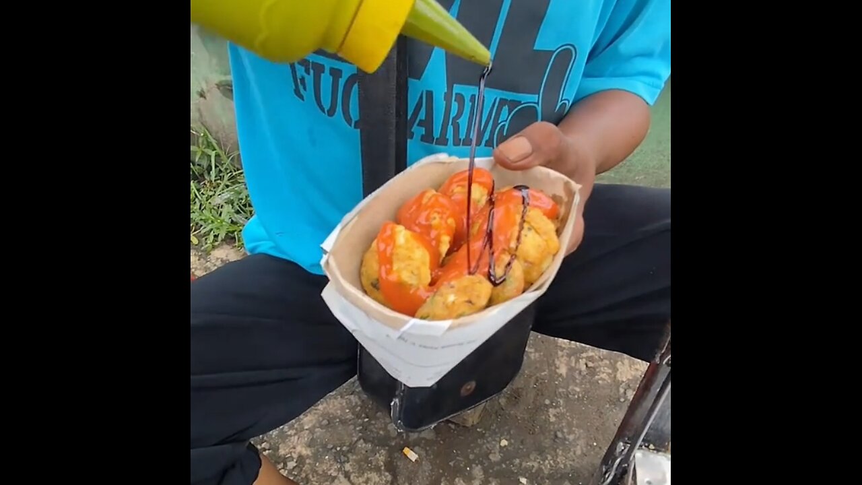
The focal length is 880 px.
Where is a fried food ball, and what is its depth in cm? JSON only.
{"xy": [401, 271], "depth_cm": 51.4}
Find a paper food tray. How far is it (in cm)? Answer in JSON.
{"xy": [409, 333], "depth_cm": 49.7}
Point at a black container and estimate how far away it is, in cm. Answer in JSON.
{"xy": [454, 382], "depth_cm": 74.2}
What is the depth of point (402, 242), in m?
0.520
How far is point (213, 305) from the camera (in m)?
0.657
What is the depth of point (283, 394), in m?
0.687
